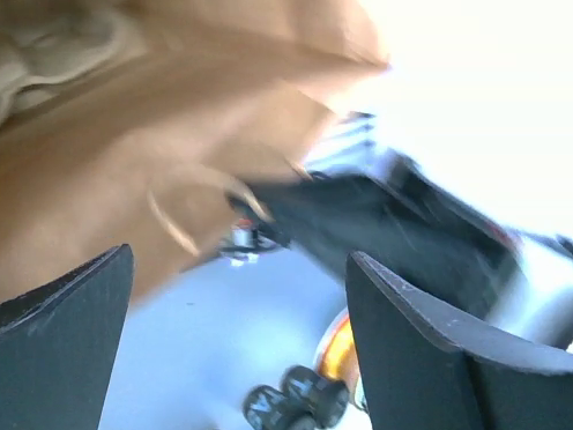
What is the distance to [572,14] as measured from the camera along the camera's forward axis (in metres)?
0.54

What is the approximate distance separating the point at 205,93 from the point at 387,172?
0.14 meters

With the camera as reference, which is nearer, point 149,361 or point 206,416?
point 149,361

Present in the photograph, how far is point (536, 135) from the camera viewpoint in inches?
23.93

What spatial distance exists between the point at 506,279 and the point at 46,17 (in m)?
0.42

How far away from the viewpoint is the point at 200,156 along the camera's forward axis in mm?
256

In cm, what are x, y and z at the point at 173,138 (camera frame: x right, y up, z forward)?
(-6.8, 4.6, 26.7)

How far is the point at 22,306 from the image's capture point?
0.09 metres

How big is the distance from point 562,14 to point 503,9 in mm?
68

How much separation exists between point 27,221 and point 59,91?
195mm

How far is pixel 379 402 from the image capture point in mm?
110

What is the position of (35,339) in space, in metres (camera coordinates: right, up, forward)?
(-0.047, -0.023, 0.082)

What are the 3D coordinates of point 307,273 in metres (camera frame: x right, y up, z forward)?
(0.035, -0.098, 0.772)

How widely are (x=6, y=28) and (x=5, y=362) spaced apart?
397 millimetres

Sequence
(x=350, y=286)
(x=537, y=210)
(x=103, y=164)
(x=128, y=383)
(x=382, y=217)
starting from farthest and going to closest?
1. (x=537, y=210)
2. (x=128, y=383)
3. (x=103, y=164)
4. (x=382, y=217)
5. (x=350, y=286)

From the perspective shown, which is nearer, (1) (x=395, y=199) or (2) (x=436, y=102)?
(1) (x=395, y=199)

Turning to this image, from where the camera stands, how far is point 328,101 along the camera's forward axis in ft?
0.90

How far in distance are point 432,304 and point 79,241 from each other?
0.19 metres

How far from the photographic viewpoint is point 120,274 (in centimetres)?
13.3

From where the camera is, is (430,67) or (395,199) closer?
(395,199)

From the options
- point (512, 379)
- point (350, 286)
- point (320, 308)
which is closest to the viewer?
point (512, 379)

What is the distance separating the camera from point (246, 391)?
29.35 inches

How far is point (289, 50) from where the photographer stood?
322mm
